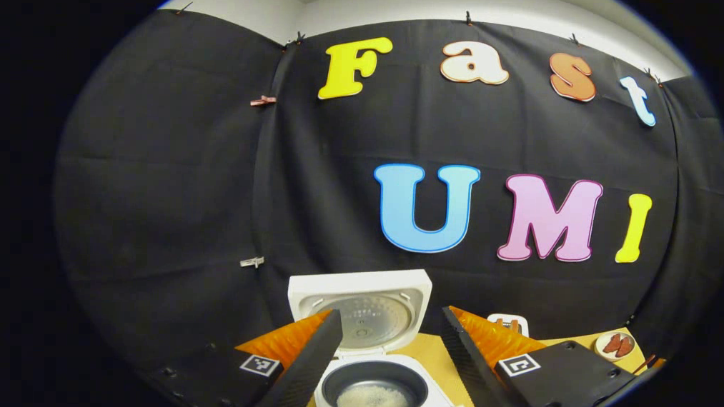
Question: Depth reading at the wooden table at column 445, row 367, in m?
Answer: Roughly 0.454 metres.

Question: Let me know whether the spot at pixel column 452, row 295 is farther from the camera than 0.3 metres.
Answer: Yes.

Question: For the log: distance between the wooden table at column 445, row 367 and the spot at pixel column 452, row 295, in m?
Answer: Just about 0.274 metres.

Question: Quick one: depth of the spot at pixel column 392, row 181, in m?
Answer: Close to 0.710 metres.

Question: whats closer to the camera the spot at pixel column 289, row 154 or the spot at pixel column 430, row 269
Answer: The spot at pixel column 430, row 269 is closer to the camera.

